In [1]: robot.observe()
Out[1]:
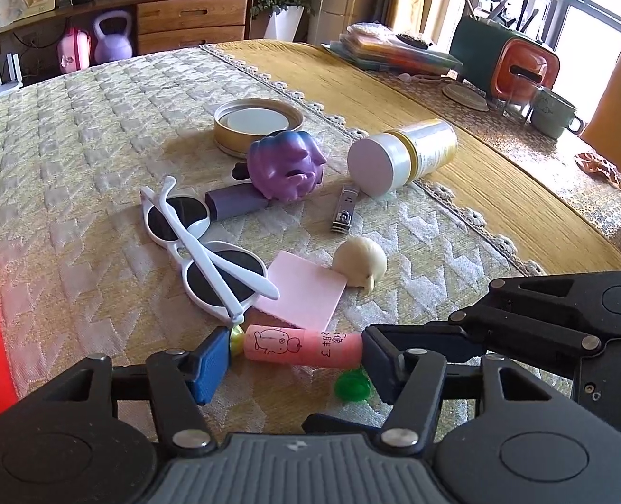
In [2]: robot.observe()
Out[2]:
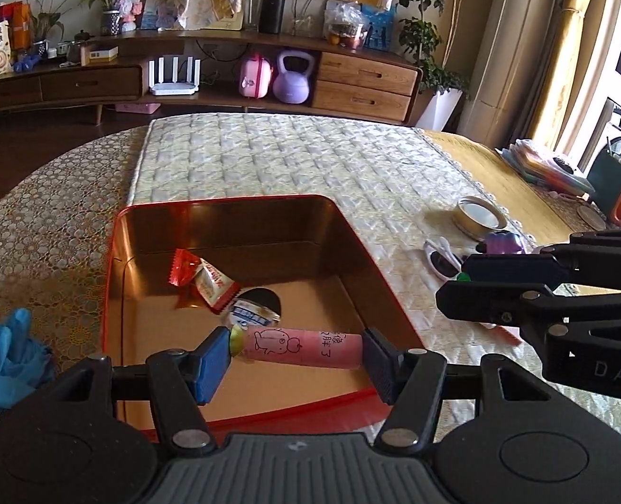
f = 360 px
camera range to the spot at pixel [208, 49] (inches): 64.5
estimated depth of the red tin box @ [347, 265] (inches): 11.4
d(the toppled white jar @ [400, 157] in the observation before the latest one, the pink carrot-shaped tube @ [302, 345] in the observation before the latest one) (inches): 6.2
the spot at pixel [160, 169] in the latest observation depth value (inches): 16.1
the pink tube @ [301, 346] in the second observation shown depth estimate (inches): 5.7
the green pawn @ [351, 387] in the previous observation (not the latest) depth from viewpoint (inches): 5.9
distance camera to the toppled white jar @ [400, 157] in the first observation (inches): 9.4
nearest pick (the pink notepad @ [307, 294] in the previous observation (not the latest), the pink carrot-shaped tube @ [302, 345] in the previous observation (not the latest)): pink carrot-shaped tube
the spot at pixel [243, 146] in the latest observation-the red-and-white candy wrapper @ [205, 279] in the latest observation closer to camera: red-and-white candy wrapper @ [205, 279] in the latest observation
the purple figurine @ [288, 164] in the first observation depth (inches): 8.4
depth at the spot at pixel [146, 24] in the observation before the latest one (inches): 45.0
